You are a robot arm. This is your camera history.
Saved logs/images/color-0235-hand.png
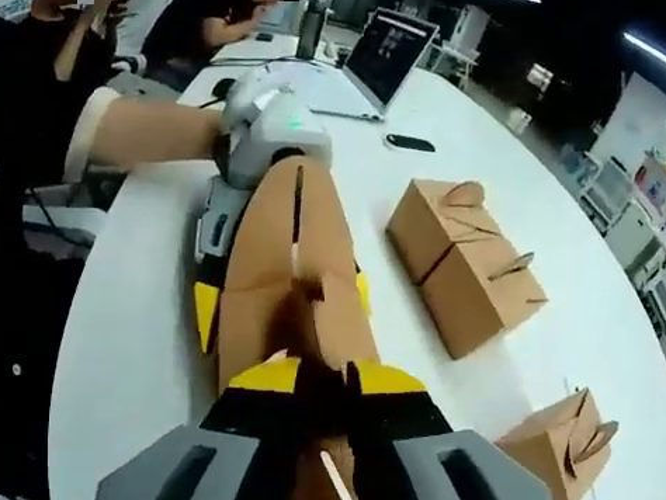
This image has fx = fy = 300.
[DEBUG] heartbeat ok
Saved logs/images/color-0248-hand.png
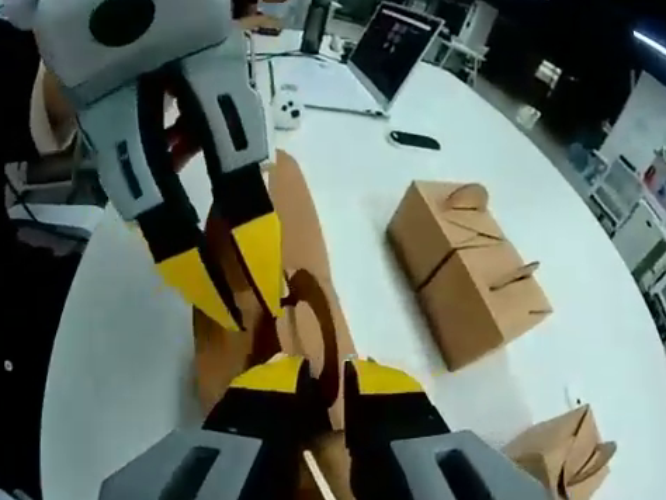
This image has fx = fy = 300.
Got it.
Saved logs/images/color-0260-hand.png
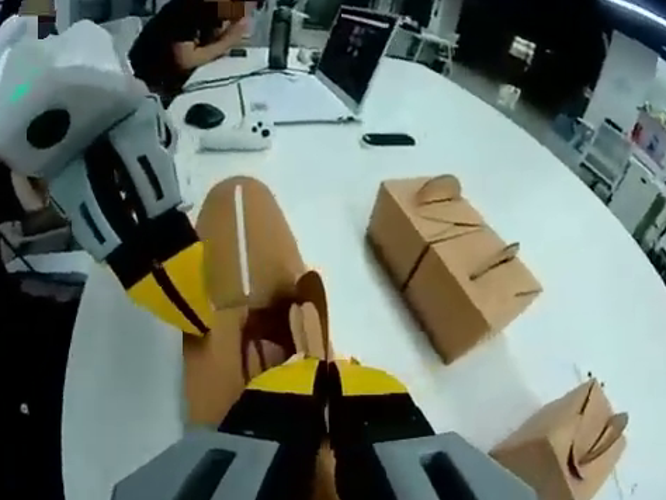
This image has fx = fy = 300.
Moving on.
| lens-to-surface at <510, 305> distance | 0.223 m |
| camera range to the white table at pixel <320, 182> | 0.444 m |
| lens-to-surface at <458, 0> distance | 3.463 m |
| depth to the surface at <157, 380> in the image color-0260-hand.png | 0.217 m |
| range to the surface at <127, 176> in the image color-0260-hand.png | 0.126 m |
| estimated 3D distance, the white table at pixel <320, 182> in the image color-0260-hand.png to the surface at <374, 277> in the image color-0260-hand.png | 0.184 m |
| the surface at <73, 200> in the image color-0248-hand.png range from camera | 0.641 m |
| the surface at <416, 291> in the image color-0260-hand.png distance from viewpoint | 0.299 m |
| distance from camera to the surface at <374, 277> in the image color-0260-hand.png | 0.337 m |
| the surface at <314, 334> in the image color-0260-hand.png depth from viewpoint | 0.127 m |
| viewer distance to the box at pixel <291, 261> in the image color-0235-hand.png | 0.176 m |
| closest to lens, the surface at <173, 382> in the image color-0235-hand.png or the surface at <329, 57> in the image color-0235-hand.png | the surface at <173, 382> in the image color-0235-hand.png |
